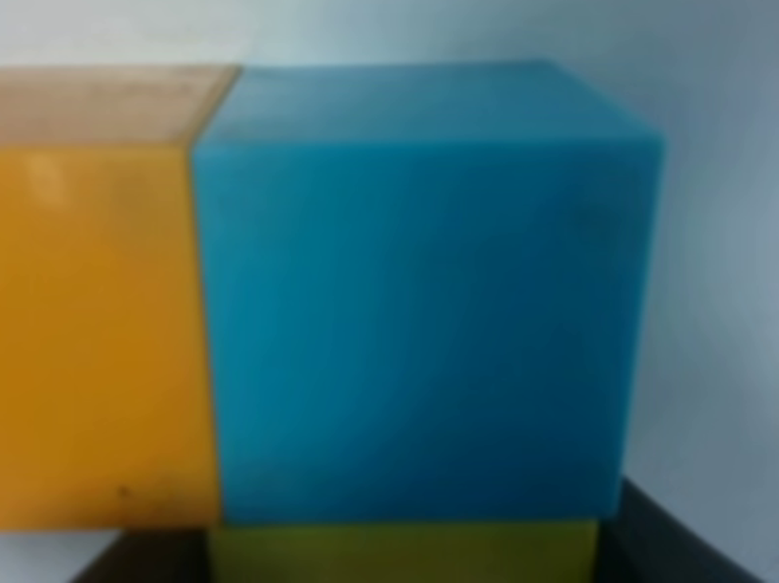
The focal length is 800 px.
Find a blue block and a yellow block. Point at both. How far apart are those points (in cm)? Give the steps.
Blue block: at (425, 235), depth: about 7.4 cm
Yellow block: at (65, 398), depth: about 8.0 cm
Difference in the image plane: about 3.8 cm
Depth difference = 8.0 - 7.4 = 0.6 cm
Distance = sqrt(difference in the image plane^2 + depth difference^2) = sqrt(3.8^2 + 0.6^2) = 3.8 cm
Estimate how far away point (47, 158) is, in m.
0.070
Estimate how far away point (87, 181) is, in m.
0.071
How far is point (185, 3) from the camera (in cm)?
10.3
